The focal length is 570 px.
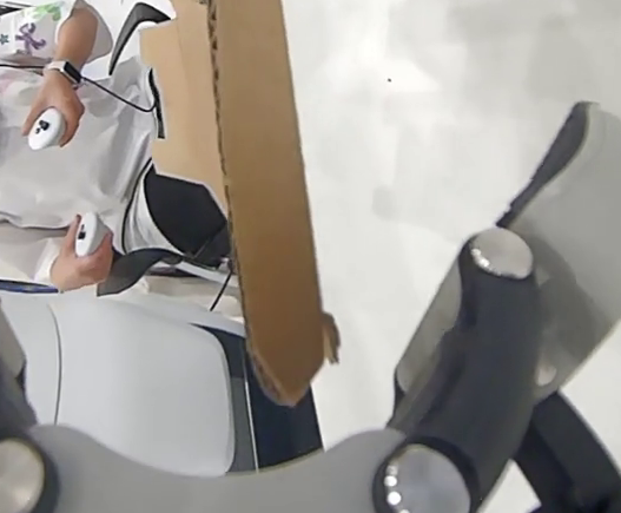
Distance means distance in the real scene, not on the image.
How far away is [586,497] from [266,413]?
0.577 m

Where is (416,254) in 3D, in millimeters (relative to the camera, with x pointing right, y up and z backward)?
(57, 2, -330)

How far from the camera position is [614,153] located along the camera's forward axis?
87 millimetres

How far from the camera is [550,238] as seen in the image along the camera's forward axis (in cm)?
8.7

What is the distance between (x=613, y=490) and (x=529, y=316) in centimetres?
2.6

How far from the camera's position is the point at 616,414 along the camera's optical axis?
9.01 inches

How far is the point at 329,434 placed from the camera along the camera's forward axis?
0.426 metres

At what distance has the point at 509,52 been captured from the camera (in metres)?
0.255

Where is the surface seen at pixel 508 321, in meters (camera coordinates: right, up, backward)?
(0.025, -0.008, -0.080)

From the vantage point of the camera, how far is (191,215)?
3.066 ft

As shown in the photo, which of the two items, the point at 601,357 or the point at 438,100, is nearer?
the point at 601,357

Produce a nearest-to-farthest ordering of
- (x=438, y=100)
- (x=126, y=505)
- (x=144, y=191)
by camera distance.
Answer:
(x=126, y=505) → (x=438, y=100) → (x=144, y=191)

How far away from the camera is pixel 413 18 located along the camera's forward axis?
31.6 cm

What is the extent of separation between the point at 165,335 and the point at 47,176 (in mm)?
489

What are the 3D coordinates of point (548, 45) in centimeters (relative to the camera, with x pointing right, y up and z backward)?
(10.2, 8.8, -23.5)

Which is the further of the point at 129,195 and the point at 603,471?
the point at 129,195

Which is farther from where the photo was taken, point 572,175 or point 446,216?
point 446,216

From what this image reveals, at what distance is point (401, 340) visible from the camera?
347 millimetres

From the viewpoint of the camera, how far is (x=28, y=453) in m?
0.063

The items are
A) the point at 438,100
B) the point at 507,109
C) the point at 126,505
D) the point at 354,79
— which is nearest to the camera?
the point at 126,505

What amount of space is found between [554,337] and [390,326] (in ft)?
0.889

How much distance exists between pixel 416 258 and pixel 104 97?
0.780m

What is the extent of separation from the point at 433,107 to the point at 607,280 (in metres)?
0.238
